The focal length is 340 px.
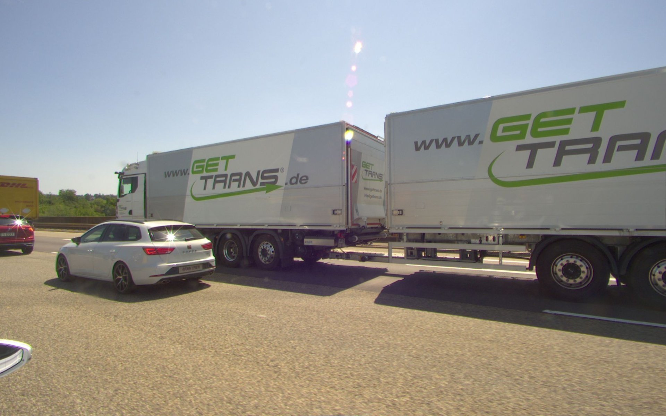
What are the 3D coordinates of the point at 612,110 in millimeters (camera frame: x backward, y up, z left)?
(-5502, 1622, -4500)

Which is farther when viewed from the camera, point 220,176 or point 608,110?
point 220,176

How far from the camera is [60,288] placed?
7.17 m

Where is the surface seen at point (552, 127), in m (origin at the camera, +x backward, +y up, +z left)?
(-5.91, 1.45, -3.80)

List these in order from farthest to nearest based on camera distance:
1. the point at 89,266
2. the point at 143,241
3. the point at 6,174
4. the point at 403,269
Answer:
the point at 6,174
the point at 403,269
the point at 89,266
the point at 143,241

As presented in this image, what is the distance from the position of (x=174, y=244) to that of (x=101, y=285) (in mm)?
2353

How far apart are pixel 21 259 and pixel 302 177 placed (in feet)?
36.2

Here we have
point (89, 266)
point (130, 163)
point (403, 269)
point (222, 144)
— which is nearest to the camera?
point (89, 266)

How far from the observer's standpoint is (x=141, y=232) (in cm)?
674

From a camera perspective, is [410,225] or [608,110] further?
[410,225]

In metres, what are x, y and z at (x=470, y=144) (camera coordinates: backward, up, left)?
(-6.58, 1.30, -2.66)

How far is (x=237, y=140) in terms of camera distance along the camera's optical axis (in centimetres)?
987

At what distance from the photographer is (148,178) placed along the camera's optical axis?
12208 mm

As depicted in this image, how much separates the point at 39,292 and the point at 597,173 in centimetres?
1058

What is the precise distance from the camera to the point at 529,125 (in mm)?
6089

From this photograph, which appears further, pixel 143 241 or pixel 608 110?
pixel 143 241

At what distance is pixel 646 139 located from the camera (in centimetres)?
527

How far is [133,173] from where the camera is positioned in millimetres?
12922

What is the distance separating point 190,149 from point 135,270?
5519 mm

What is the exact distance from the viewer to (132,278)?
648 cm

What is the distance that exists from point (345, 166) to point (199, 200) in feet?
17.4

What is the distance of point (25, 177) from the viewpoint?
22962 mm

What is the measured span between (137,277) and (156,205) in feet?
20.3
